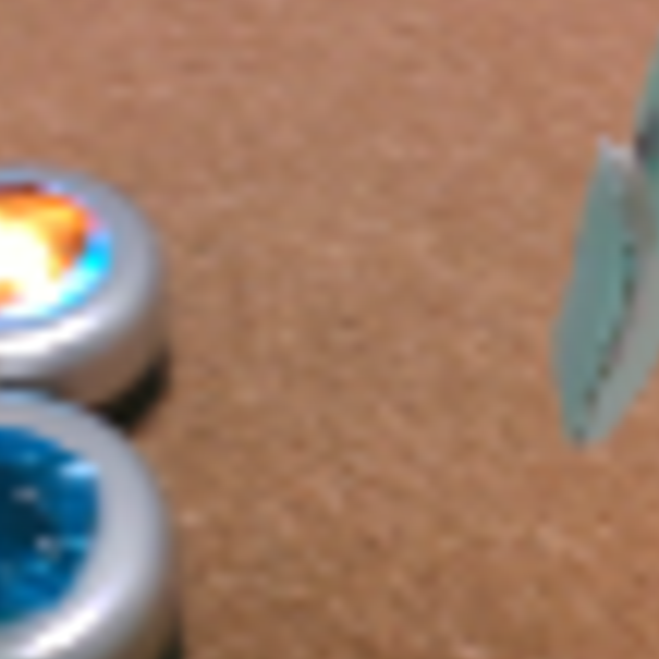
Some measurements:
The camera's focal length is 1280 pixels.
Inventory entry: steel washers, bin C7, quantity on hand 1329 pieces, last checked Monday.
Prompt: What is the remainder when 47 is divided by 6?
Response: The remainder is 5

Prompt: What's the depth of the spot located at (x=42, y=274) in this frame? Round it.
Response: About 28 centimetres.

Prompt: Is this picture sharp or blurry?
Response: It is blurry, with little fine detail visible.

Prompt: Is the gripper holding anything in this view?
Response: No, nothing can be seen held in a gripper here.

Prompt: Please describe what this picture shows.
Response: Two round silver-rimmed objects, one with a bright orange and white center and one with a shiny blue center, sit at the left on a brown surface, with a pale green, thin-looking object at the right edge.

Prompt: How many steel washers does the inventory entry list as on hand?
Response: 1329 pieces

